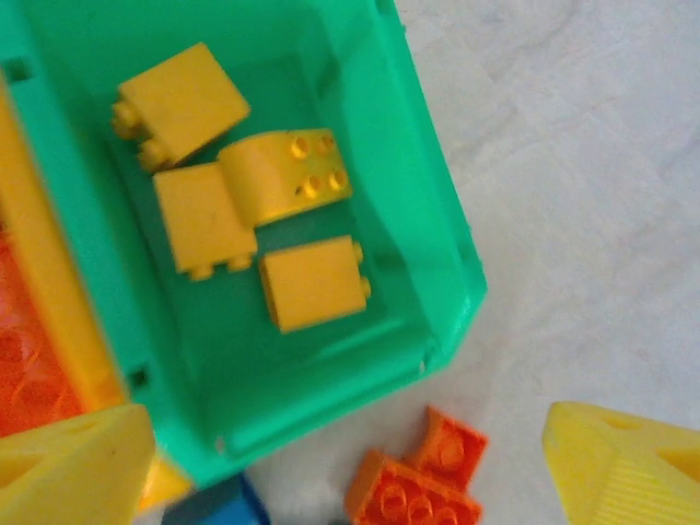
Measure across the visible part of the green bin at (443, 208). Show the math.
Actual size: about 11.9 cm
Opposite edges: (72, 255), (429, 114)
Apparent size = sqrt((429 - 72)^2 + (255 - 114)^2) = 384 px
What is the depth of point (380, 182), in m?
0.18
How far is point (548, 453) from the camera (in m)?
0.09
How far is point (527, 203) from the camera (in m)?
0.25
